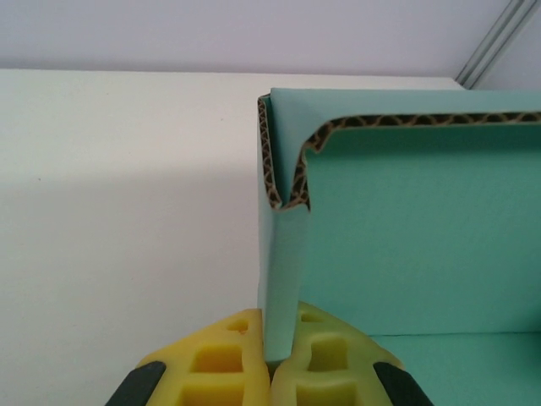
In camera coordinates, point x=233, y=371 has a depth of 7.2 centimeters.
The distance separating point x=58, y=167 and point x=88, y=335 is roughly 15.4 centimeters.
Point x=62, y=101 is at a depth of 33.8 centimeters.
Looking at point x=62, y=252 and point x=128, y=106, what sits nearer the lens is point x=62, y=252.
